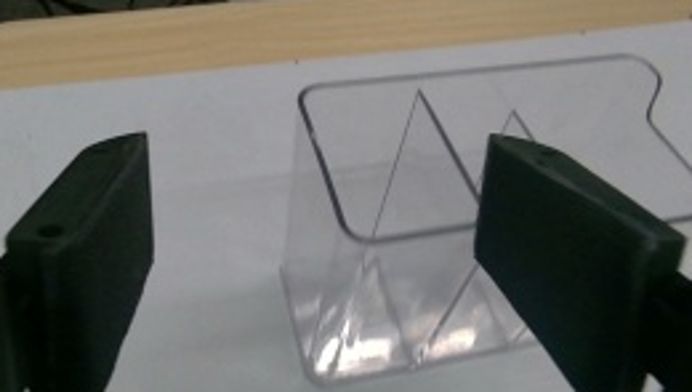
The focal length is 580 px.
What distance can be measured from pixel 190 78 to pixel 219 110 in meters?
0.033

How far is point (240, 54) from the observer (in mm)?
382

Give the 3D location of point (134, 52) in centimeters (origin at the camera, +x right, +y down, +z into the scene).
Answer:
(-14.2, -9.7, 36.9)

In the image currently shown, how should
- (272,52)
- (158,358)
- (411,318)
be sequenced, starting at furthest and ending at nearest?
(272,52) → (158,358) → (411,318)

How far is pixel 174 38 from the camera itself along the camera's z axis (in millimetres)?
384

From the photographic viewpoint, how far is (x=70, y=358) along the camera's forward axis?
0.071m

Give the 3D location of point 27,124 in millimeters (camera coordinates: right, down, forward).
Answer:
(-172, -39, 291)

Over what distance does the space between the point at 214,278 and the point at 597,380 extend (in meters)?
0.190

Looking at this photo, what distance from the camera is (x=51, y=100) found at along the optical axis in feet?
1.000

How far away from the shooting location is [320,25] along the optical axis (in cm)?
41.2

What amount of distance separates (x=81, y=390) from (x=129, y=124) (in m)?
0.251

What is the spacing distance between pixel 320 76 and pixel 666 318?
288mm

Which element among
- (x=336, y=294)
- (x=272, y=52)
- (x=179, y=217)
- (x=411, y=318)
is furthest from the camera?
(x=272, y=52)

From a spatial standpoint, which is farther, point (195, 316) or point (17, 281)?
point (195, 316)

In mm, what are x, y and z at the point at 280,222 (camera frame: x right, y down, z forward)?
(-32, 13, 276)

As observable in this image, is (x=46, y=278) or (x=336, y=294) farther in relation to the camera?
(x=336, y=294)

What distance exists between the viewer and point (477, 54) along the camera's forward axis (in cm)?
37.9

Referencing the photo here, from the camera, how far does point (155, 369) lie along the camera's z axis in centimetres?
22.2

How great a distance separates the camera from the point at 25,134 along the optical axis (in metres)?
0.287

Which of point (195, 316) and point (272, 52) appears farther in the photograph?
point (272, 52)

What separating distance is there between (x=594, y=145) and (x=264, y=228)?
145 millimetres

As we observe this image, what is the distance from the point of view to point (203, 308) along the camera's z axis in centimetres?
24.2

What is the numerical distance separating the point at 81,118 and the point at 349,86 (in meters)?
0.183
